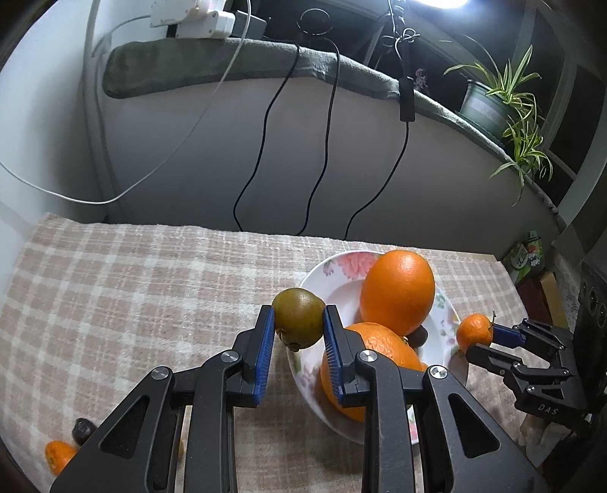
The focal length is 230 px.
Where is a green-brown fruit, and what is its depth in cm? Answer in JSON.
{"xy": [298, 322], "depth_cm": 11.2}
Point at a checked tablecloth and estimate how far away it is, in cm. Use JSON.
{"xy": [133, 296], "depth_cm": 16.2}
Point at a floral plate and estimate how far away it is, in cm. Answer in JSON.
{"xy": [334, 266], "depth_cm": 20.3}
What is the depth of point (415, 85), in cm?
75.5
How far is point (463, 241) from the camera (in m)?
0.520
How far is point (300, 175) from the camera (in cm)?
34.8
